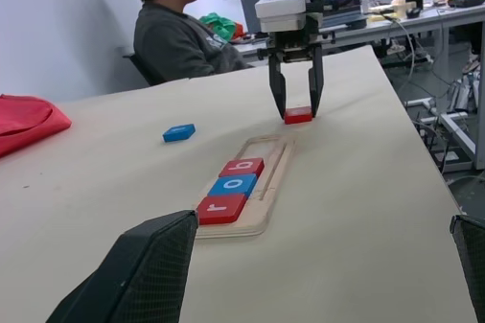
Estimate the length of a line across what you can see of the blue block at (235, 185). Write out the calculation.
Physical size ≈ 2.9 cm
Edge pixels: (214, 185), (255, 185)
Size in pixels = 255 − 214 = 41 px
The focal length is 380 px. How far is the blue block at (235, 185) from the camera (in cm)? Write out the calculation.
Depth = focal length × physical size ÷ size in pixels = 380 × 2.9 ÷ 41 = 26.9 cm
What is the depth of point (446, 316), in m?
0.120
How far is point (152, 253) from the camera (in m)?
0.070
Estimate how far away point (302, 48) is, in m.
0.379
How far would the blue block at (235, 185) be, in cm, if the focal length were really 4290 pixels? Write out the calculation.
Depth = focal length × physical size ÷ size in pixels = 4290 × 2.9 ÷ 41 = 303.4 cm
